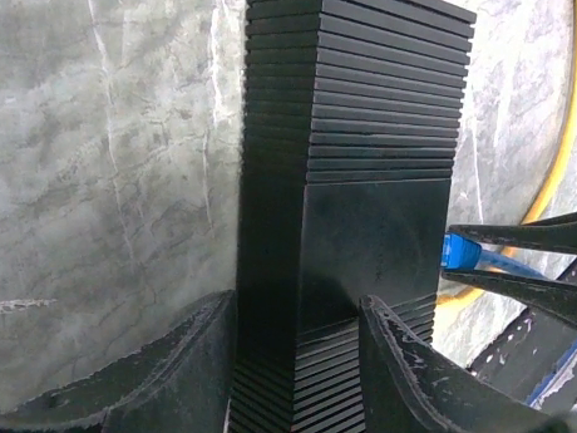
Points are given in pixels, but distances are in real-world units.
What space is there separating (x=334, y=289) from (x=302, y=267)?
0.57 inches

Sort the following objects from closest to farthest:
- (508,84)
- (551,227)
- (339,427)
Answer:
(339,427) → (551,227) → (508,84)

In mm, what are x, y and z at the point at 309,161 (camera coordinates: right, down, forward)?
(5, -13, 131)

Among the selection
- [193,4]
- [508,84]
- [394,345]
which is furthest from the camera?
[508,84]

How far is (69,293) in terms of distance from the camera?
0.406 feet

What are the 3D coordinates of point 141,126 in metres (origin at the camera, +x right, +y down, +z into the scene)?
(-0.034, -0.021, 0.128)

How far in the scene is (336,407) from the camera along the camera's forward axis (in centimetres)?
15.4

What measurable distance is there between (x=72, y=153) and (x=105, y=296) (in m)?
0.034

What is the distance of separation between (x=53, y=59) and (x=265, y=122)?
0.162 ft

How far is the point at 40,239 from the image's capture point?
0.117 m

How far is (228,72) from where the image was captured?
5.56 inches

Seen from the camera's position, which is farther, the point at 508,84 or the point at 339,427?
the point at 508,84

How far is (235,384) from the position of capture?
154 millimetres

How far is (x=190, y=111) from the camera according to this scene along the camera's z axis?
0.446 ft

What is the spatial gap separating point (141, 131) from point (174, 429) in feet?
0.233

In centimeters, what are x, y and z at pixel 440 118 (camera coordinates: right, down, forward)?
(4.6, -2.9, 16.1)

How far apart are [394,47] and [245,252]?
67 mm

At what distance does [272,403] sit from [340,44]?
0.094 m

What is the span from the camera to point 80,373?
12.8 centimetres

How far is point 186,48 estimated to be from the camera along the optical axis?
13.2 centimetres

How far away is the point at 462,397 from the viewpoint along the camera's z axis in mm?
76

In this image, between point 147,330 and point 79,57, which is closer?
point 79,57
